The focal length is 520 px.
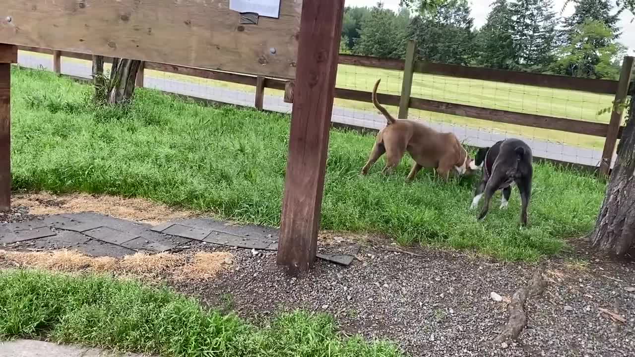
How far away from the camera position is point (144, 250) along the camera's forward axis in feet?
12.9

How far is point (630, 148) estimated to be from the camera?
4.18m

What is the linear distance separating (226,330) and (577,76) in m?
8.18

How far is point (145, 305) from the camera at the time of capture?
2928 millimetres

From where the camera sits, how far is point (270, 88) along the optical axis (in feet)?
37.3

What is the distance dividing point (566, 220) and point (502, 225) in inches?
31.7

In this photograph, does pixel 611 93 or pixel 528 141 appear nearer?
pixel 611 93

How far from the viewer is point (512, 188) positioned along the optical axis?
6320 millimetres

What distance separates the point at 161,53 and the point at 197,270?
153 centimetres

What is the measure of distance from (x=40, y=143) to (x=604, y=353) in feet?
21.0

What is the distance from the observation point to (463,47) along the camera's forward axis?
37.6ft

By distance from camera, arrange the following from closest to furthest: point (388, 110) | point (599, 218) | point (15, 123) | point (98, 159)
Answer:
1. point (599, 218)
2. point (98, 159)
3. point (15, 123)
4. point (388, 110)

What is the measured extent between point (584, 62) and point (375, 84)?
4.60 metres

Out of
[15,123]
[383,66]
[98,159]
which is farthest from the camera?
[383,66]

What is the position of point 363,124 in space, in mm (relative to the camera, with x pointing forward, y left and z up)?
(11672, -1035, 1225)

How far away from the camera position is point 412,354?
275cm

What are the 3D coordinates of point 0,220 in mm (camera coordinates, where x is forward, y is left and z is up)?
(4371, 2679, -354)

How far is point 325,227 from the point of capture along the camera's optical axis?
4.57m

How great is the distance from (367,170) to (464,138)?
5339 mm

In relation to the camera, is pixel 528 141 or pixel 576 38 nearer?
pixel 576 38

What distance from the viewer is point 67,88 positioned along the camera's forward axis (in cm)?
1163

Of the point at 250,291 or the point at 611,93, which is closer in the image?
the point at 250,291

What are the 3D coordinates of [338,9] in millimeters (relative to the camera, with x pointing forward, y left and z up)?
(3141, -125, 1025)
